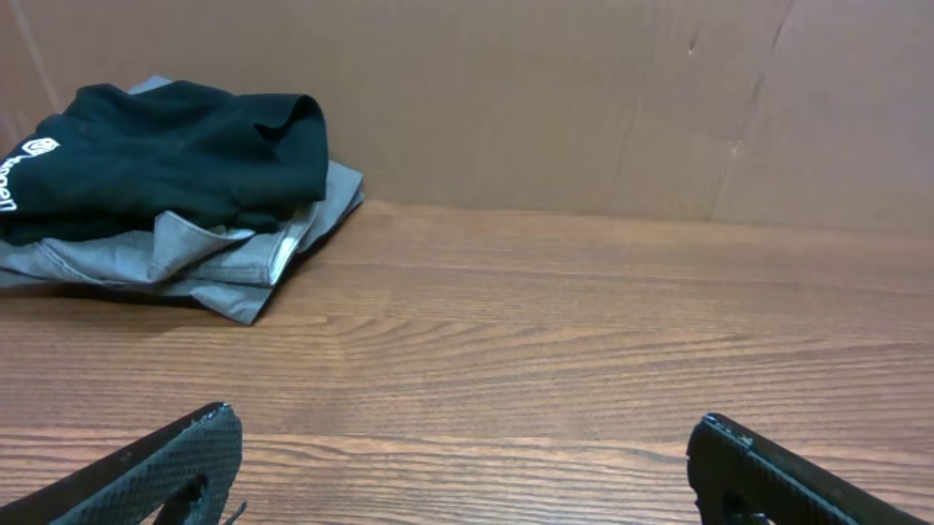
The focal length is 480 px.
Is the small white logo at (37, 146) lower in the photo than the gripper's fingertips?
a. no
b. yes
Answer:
a.
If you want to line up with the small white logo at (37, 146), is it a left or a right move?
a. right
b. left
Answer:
b.
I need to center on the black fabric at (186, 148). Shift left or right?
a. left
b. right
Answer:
a.
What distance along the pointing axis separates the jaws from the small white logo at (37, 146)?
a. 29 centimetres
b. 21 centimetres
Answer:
a.
